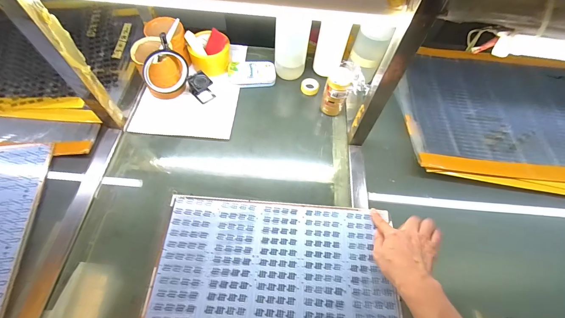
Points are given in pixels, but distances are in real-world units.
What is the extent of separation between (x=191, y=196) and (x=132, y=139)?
210 mm

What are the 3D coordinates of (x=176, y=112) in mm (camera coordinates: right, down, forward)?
(-235, -103, 585)

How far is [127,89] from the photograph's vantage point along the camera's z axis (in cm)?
60.6

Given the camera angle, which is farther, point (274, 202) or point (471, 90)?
point (471, 90)

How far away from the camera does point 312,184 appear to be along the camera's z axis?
519mm

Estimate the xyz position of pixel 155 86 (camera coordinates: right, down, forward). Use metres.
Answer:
(-0.263, -0.150, 0.544)

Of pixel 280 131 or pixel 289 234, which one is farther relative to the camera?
pixel 280 131

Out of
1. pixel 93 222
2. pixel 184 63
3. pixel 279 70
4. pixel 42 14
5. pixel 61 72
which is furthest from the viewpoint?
pixel 279 70

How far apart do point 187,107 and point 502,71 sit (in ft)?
2.717

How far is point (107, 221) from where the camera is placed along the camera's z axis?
0.469 metres

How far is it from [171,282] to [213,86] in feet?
1.366

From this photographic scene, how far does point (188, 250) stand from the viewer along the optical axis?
43.6cm

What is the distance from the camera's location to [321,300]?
416 millimetres

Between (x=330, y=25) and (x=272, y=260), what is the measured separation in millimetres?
497

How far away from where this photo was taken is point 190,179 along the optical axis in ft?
1.695

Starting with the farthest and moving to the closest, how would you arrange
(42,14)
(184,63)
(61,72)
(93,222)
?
(184,63) → (93,222) → (61,72) → (42,14)

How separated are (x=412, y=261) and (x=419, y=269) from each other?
13 millimetres

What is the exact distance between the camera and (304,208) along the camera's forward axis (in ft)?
1.601

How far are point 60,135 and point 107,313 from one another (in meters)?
0.373

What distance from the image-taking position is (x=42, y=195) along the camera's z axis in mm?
485

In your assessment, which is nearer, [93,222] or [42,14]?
[42,14]

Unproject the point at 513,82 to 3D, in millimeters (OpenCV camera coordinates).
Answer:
(610, -202, 696)

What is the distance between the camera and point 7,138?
53.3cm
